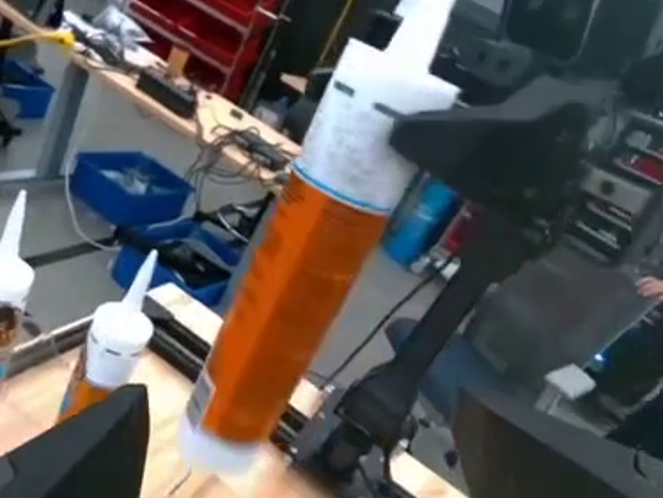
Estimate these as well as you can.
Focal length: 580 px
Would the gripper still be short of the orange tube seen at column 284, row 293 after advancing 9 in in the direction it points? (yes/no)
=> no
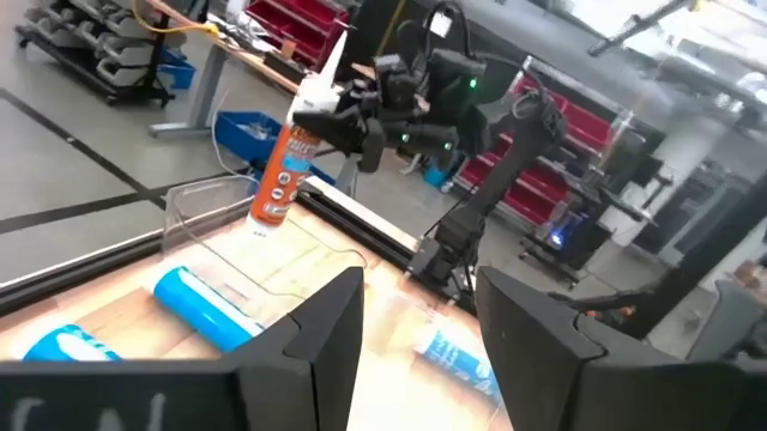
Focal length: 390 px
Would the gripper still be short of the orange sealant tube seen at column 278, row 180 after advancing 20 in in the direction it points? (yes/no)
=> no
